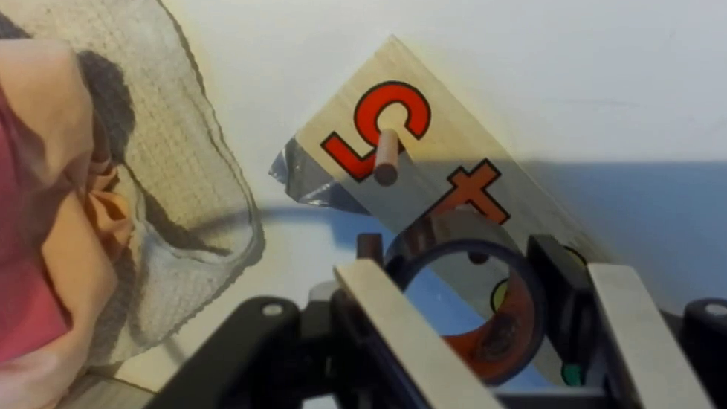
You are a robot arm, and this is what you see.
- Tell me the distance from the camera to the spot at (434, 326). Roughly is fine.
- 0.24 m.
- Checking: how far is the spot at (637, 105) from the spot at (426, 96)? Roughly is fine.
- 0.08 m.
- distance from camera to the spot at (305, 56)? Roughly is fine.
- 0.21 m.
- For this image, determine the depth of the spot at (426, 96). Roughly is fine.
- 0.20 m.
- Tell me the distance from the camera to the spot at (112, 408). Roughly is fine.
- 0.25 m.
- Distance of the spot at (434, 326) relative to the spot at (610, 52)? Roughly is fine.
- 0.13 m.
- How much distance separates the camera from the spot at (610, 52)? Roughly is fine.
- 0.20 m.
